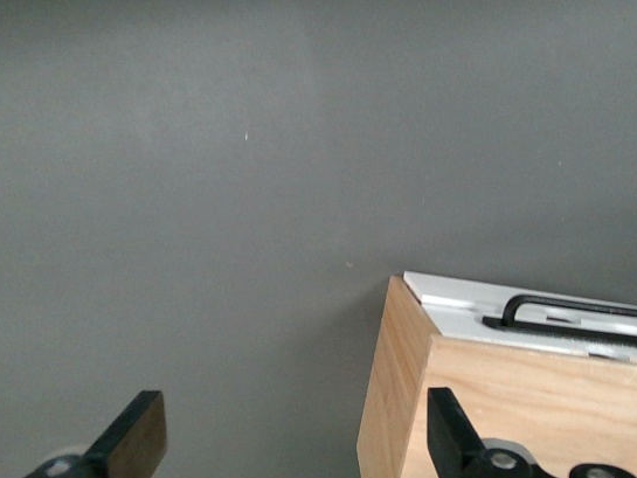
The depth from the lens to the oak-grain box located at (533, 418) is 40cm.
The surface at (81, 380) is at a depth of 62cm.
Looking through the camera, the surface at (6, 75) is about 54cm away.
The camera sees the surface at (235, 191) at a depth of 57cm.
